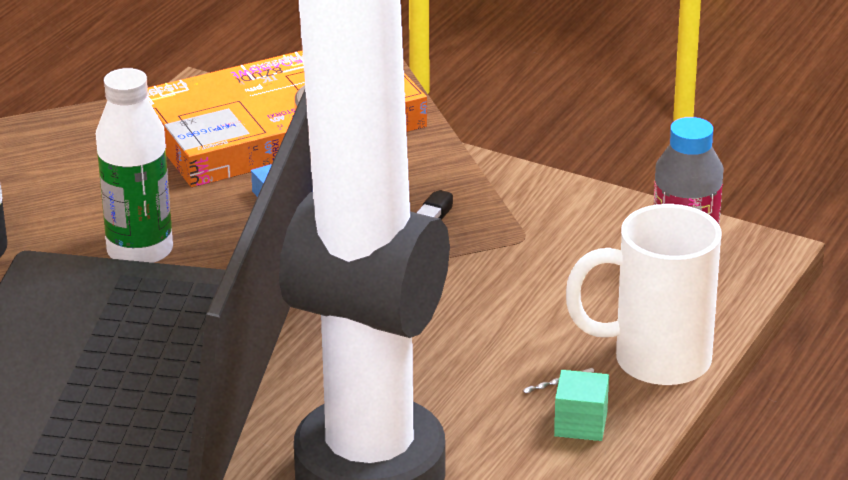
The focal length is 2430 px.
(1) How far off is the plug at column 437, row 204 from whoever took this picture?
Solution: I'd say 1.83 metres.
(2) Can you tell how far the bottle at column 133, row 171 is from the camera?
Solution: Looks like 1.74 metres.
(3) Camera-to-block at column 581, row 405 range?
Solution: Looks like 1.60 metres.
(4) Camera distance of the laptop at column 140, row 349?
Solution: 1.68 metres.
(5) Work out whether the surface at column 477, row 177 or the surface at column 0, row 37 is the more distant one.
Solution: That would be the surface at column 0, row 37.
